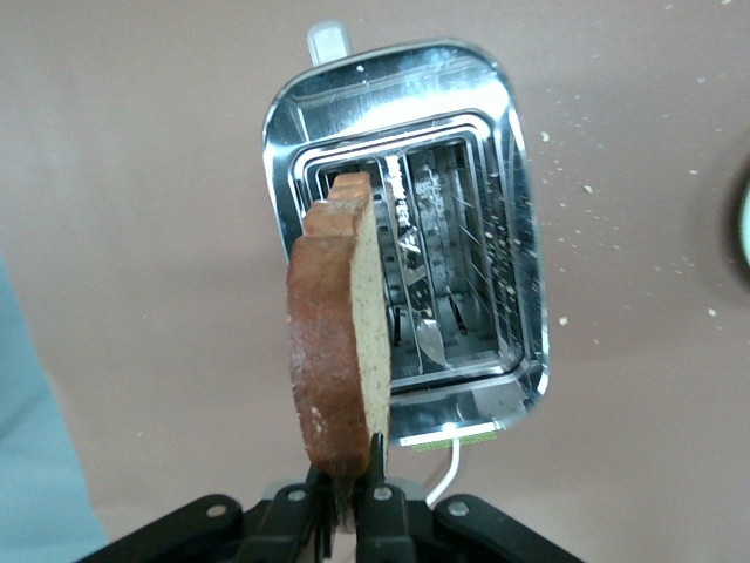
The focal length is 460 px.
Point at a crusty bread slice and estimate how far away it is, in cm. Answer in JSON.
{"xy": [340, 340], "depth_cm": 10.9}
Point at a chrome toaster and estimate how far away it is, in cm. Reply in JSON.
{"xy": [515, 235], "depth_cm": 26.6}
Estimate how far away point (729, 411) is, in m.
0.492
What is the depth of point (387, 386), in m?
0.172
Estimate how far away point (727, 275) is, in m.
0.451
